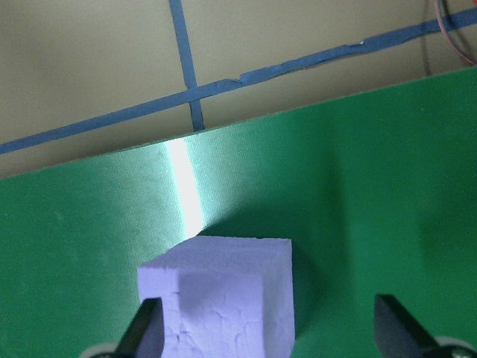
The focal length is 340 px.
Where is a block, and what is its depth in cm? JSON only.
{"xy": [224, 289], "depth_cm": 15.2}
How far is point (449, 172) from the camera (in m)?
0.163
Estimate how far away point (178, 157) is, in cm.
20.6
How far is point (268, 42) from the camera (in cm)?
25.0
